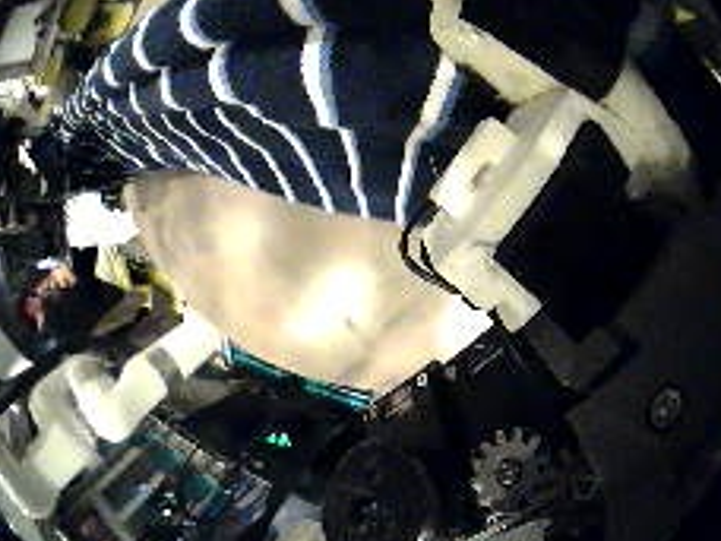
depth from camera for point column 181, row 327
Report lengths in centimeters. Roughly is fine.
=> approximately 42 cm
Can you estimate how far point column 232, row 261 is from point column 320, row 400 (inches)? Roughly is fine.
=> approximately 13 in
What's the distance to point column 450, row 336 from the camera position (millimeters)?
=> approximately 258 mm
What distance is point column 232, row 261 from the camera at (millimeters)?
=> approximately 303 mm
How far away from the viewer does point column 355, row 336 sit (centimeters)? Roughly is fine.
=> approximately 29 cm
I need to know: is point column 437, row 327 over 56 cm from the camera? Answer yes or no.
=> no
